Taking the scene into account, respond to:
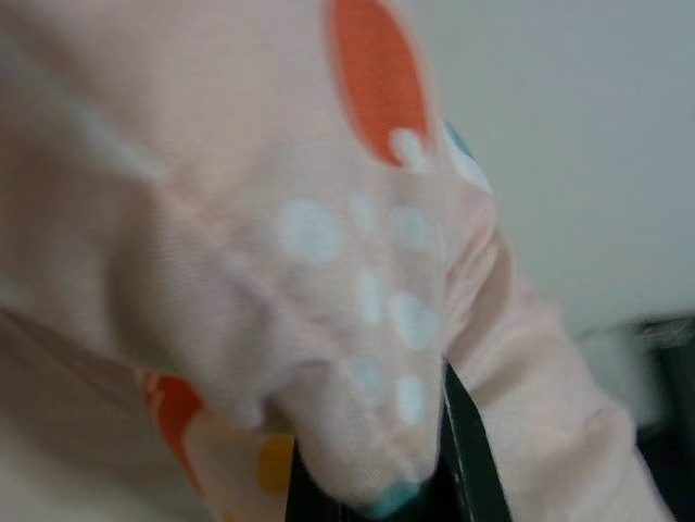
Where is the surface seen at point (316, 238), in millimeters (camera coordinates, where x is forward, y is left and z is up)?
(61, 4, 3)

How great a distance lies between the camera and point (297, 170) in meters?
0.062

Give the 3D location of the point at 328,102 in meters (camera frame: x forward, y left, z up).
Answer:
(0.069, 0.003, 0.025)

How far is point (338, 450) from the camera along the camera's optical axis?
0.060 m

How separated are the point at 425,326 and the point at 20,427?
13.6 cm

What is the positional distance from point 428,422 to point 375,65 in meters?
0.060

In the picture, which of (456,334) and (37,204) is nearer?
(37,204)

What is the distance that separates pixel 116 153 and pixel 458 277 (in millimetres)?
95

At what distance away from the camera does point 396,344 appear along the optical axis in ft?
0.213

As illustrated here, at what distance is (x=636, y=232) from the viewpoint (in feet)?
2.750

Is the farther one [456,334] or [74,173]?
[456,334]

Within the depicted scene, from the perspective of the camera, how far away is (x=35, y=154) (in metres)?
0.062

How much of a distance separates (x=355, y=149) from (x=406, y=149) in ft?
0.039

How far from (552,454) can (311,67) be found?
0.117 metres

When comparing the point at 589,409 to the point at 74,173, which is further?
the point at 589,409

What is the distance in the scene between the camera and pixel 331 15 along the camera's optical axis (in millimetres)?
76

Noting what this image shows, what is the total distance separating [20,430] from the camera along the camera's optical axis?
0.440ft

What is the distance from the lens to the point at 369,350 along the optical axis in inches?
2.45

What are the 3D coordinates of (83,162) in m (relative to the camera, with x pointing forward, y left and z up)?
(0.060, 0.036, 0.013)

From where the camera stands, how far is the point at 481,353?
0.129 meters

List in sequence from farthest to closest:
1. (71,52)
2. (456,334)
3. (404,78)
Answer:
(456,334) → (404,78) → (71,52)

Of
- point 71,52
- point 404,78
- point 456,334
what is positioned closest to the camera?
point 71,52

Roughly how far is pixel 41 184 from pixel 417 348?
5.9cm
